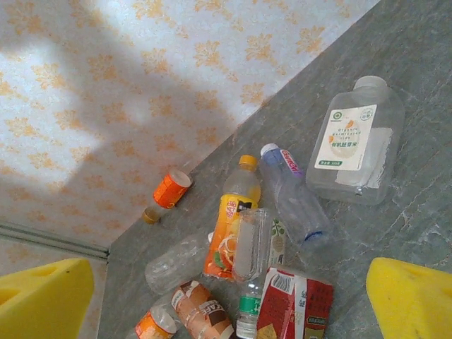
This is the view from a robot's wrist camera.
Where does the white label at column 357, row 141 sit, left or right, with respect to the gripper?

Right

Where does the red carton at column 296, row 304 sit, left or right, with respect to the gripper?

Right

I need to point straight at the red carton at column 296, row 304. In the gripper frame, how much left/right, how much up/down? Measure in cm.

7.0 cm right / 17.8 cm down

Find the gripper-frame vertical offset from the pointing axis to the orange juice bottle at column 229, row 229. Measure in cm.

19.4 cm down

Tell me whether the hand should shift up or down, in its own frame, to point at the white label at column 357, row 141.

Down

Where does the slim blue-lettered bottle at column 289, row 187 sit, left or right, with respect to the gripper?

Right

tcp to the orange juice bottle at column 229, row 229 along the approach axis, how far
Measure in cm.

26.4 cm

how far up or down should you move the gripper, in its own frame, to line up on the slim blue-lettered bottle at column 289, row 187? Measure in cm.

11.5 cm down

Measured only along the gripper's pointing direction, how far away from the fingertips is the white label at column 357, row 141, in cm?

23.5 cm

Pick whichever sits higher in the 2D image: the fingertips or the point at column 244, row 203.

The point at column 244, row 203

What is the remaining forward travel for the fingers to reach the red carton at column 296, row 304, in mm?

124 mm

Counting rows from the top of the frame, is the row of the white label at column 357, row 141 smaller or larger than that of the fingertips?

Smaller

